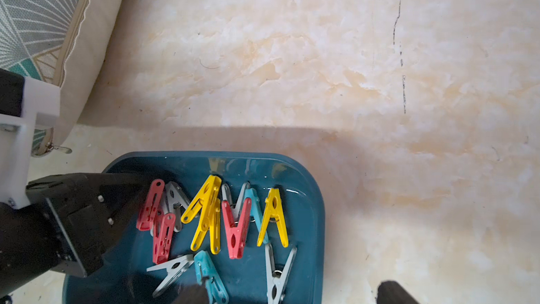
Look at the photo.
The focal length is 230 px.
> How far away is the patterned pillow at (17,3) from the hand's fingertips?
Around 40.0 centimetres, I'd say.
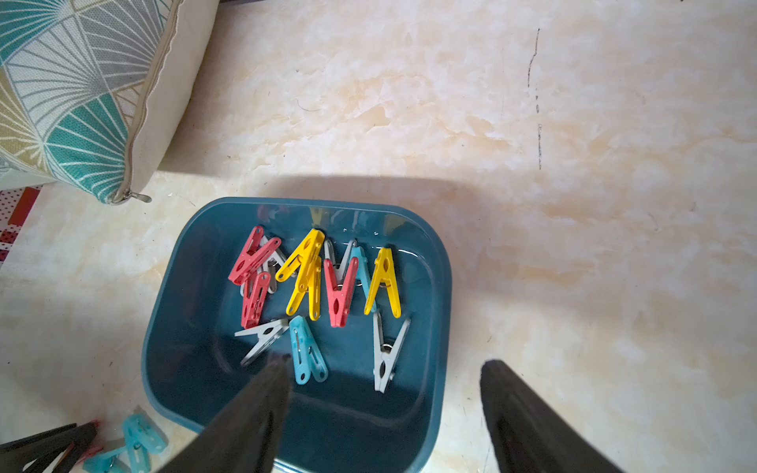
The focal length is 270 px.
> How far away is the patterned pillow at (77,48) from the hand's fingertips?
Around 38.3 centimetres, I'd say.
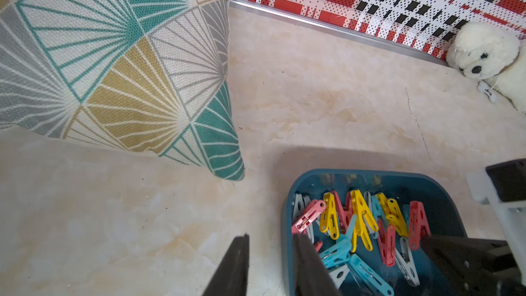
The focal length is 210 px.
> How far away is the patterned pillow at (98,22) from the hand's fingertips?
Around 19.6 centimetres, I'd say.
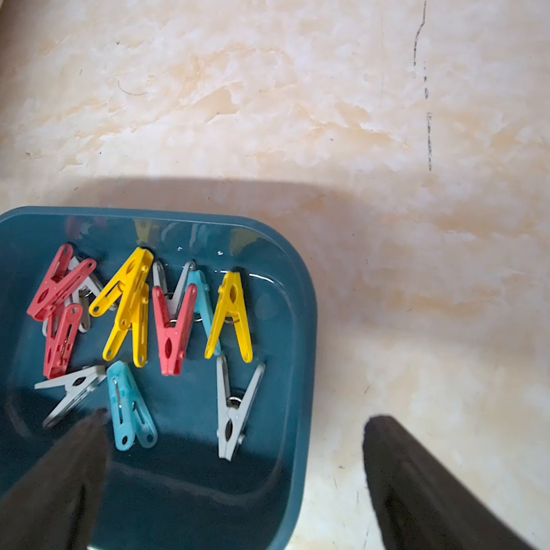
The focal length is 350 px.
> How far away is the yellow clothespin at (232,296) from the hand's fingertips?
Around 14.6 centimetres, I'd say.
